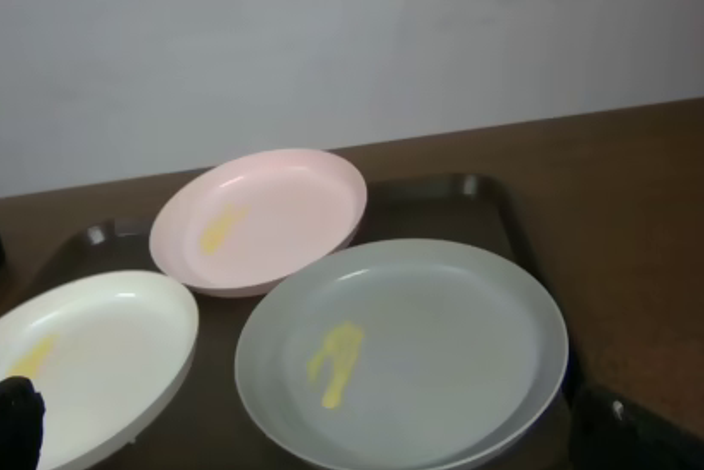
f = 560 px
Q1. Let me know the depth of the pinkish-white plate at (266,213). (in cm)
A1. 50.4

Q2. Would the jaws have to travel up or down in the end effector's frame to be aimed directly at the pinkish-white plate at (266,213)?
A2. down

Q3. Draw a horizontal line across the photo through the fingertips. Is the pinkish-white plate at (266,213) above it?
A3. yes

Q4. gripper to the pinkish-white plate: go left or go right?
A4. left

